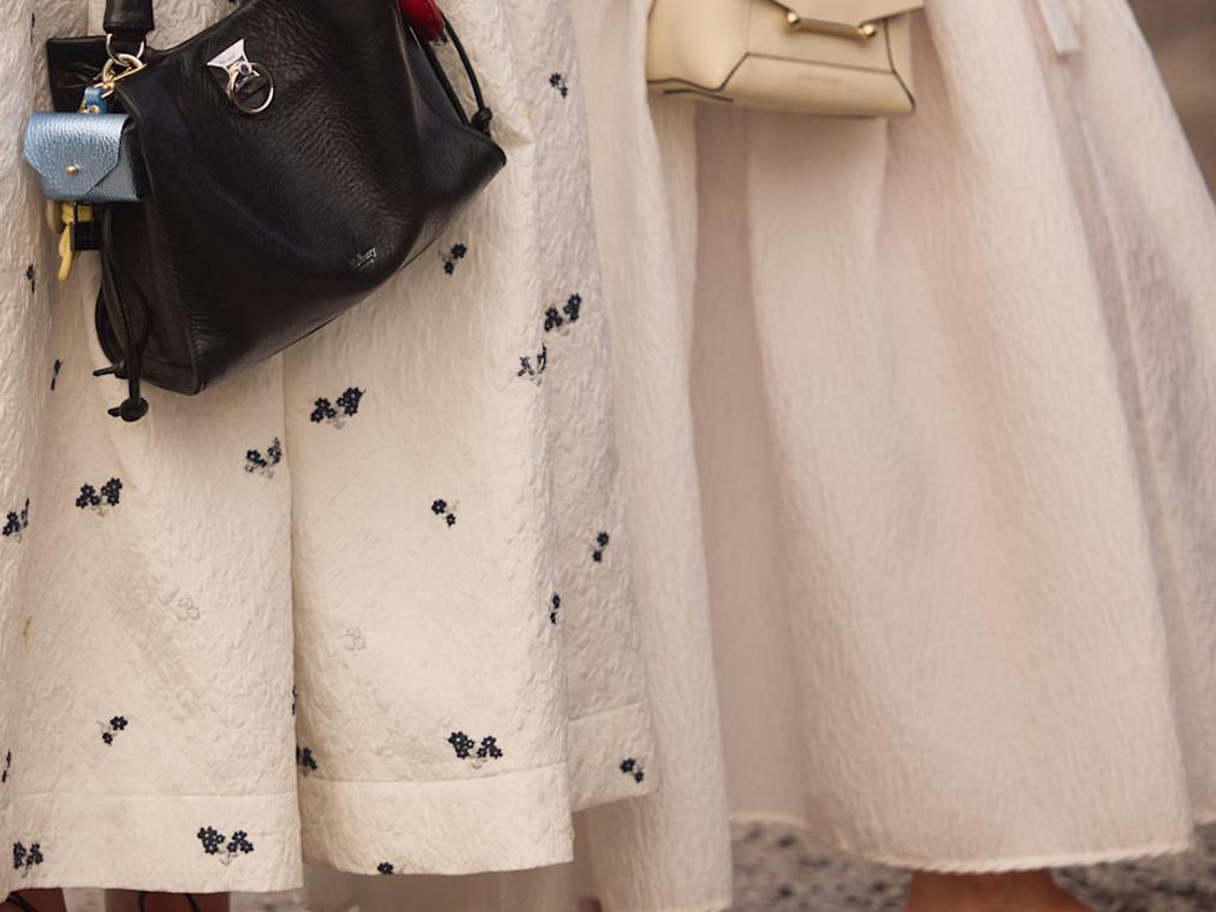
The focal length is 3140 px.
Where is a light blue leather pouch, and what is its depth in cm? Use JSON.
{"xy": [84, 157], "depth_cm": 180.1}
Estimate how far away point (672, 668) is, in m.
2.226
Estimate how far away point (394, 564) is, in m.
2.011
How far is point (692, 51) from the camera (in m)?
2.142
